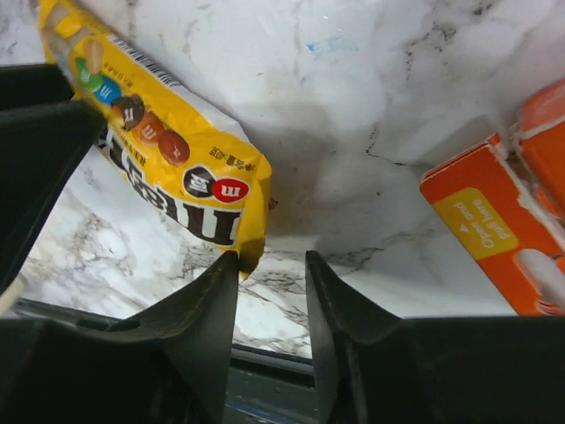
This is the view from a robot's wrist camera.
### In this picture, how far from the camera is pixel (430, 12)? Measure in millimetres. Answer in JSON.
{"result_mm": 83}

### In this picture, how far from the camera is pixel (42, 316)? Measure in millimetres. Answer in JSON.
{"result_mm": 549}

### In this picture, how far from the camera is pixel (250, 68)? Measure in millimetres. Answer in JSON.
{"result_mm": 115}

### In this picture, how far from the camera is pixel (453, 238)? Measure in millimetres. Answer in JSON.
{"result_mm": 114}

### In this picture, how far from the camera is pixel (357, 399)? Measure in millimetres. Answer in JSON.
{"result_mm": 59}

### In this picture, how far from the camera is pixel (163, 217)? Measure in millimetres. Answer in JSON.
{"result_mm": 197}

